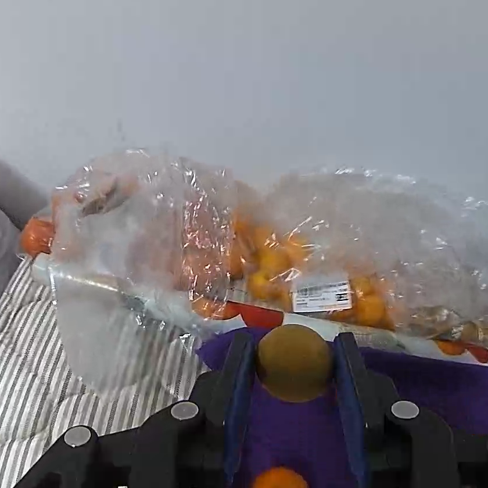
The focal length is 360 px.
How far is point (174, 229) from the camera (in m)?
0.302
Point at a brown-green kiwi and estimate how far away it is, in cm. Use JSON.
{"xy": [293, 362], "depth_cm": 11.4}
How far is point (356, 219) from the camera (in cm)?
35.5
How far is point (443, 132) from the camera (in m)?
0.328
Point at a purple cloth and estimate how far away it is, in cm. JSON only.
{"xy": [444, 399], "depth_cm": 31.8}
